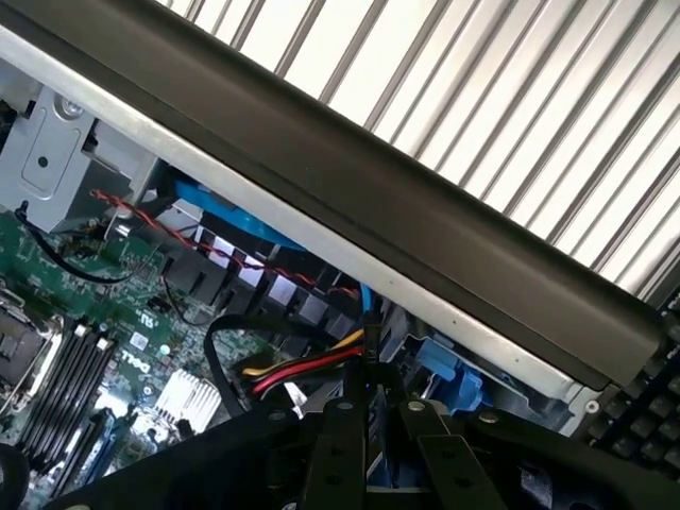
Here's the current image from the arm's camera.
Prompt: Between the surface at (131, 91) and the slatted table located at (510, 96), which is further from where the shot was taken?
Response: slatted table located at (510, 96)

Prompt: How much more distant from the viewpoint is the surface at (651, 439) than the surface at (393, 210), in cm? Leave out the unit.
Response: 14

Prompt: What's the straight distance from the slatted table located at (510, 96) over to the surface at (627, 198), in cm? Leave out the unit.
Response: 12

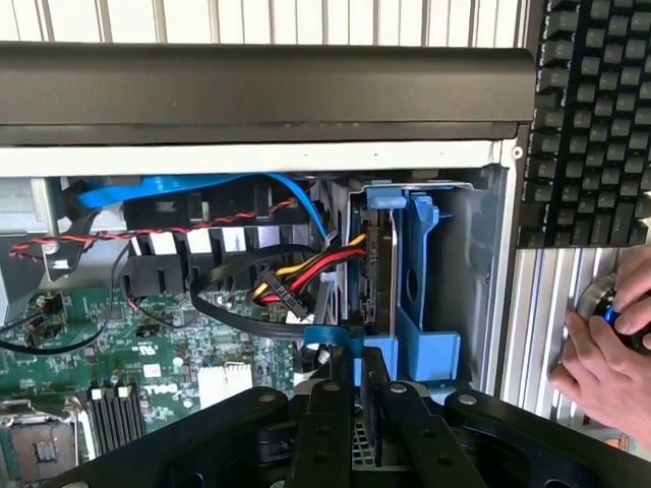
Prompt: Between the keyboard located at (590, 113) and the blue ribbon located at (170, 184), which is further from where the shot was taken?
Response: keyboard

Prompt: How much more distant from the viewpoint is the disk located at (378, 260) than the surface at (231, 124), in cm? Leave out the unit.
Response: 4

Prompt: What's the straight distance from the keyboard located at (590, 113) over to the surface at (315, 224), in cm? Leave out the unit.
Response: 24

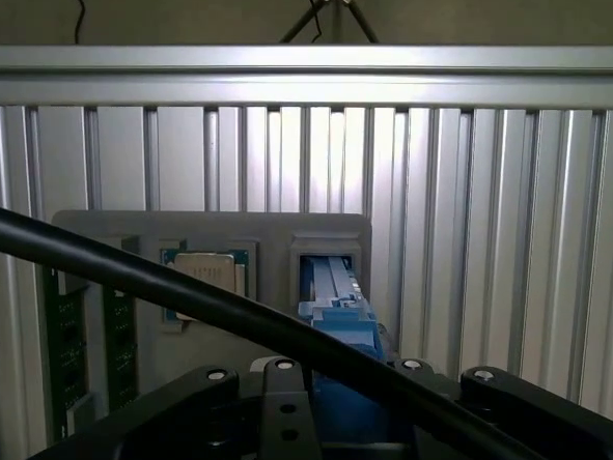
Prompt: What's the straight distance from the surface at (601, 80) over to the surface at (512, 2), in cm? Leave out the unit.
Response: 103

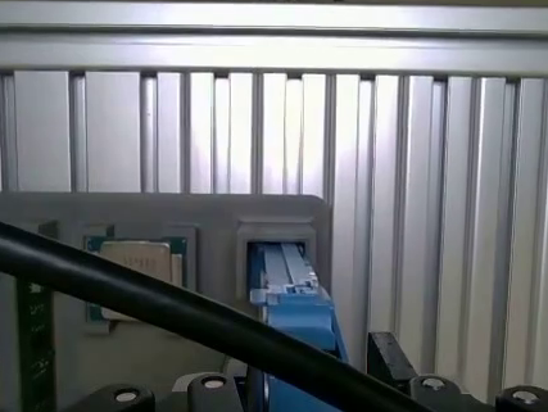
Prompt: What's the straight distance from the grey holder located at (153, 212) over to the surface at (28, 189), in cm? Leave out the unit.
Response: 7

